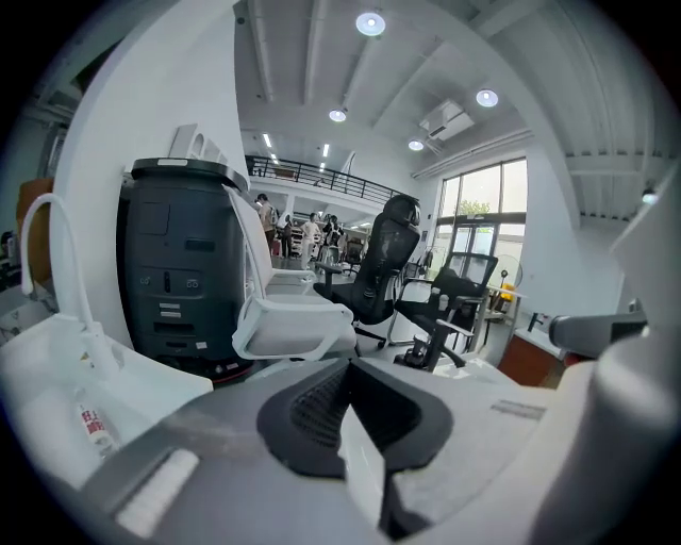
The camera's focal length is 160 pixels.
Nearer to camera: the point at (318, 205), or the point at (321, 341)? the point at (321, 341)
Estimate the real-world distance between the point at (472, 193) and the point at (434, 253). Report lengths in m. 2.37 meters
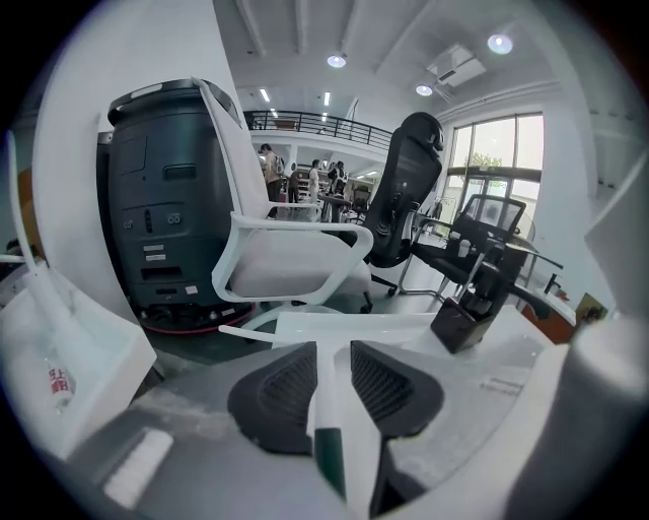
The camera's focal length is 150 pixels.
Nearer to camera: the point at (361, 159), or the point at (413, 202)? the point at (413, 202)
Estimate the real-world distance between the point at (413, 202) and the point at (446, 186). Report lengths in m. 5.41 meters
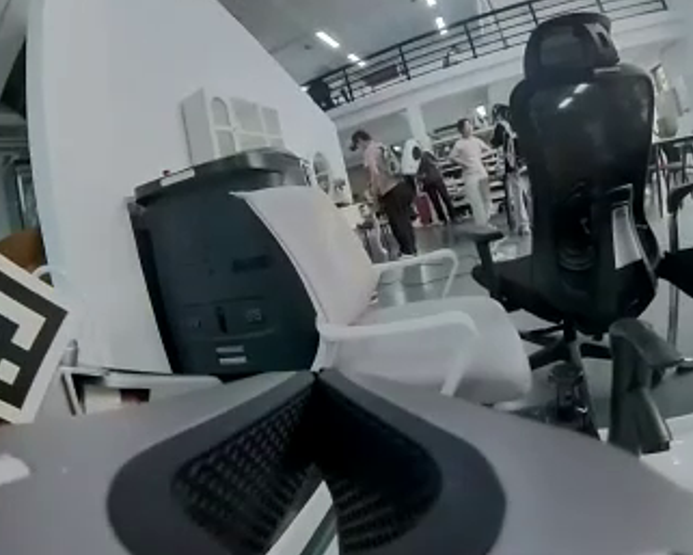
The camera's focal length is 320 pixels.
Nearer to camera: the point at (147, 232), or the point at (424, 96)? the point at (147, 232)
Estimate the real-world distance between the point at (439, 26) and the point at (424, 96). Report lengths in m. 1.52 meters
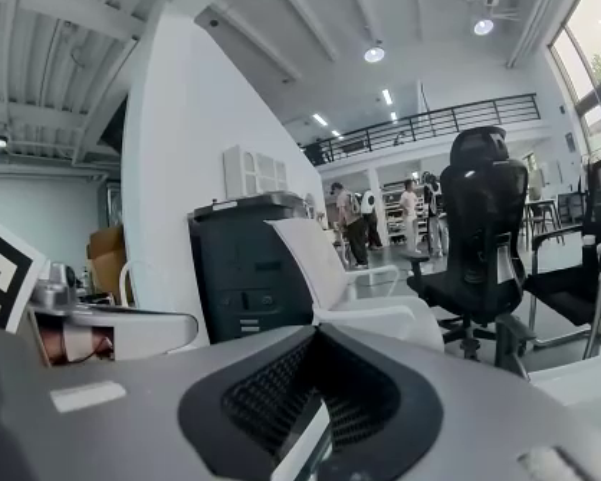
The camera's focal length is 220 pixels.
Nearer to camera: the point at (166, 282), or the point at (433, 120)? the point at (166, 282)
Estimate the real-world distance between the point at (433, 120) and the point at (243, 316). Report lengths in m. 6.12 meters
